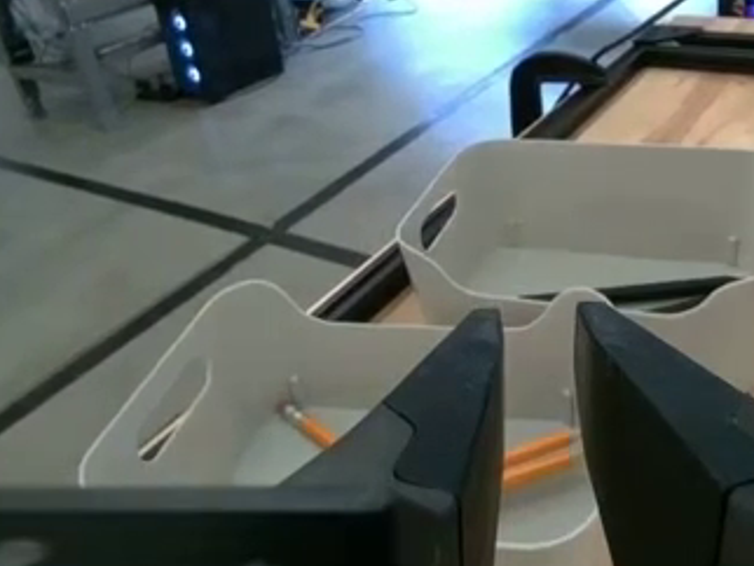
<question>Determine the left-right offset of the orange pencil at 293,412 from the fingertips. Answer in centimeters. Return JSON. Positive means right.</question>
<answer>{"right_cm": -10.0}</answer>
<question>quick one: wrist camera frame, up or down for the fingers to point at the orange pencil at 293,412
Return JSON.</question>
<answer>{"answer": "down"}</answer>
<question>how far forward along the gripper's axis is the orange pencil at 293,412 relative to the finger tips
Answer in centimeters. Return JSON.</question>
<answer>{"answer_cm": 23.7}</answer>
